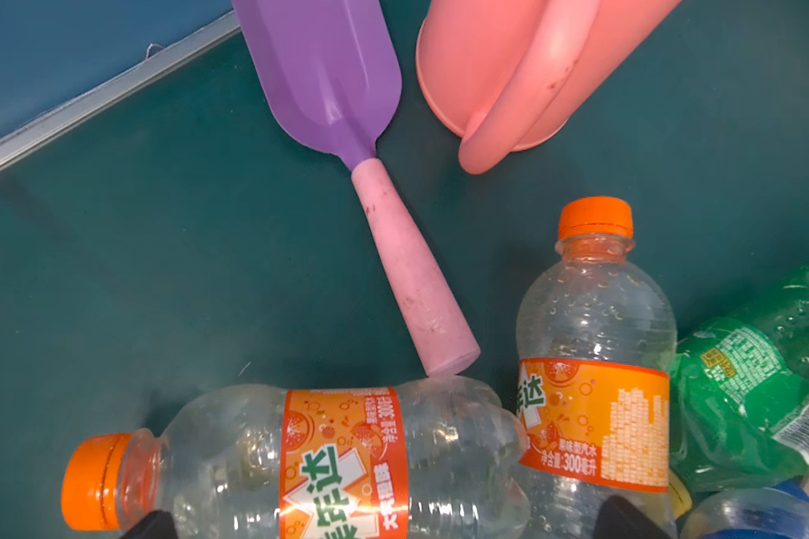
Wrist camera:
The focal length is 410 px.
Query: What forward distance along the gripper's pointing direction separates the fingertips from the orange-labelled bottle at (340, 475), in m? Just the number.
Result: 0.034
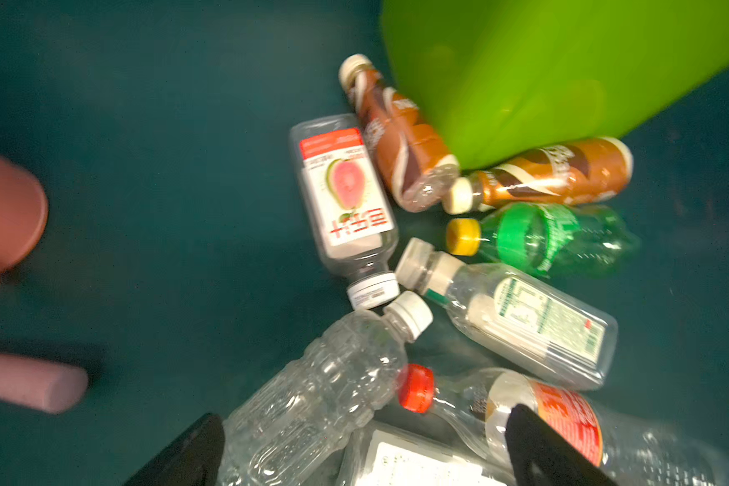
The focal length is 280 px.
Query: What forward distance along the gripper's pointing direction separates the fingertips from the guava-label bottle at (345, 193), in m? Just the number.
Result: 0.157
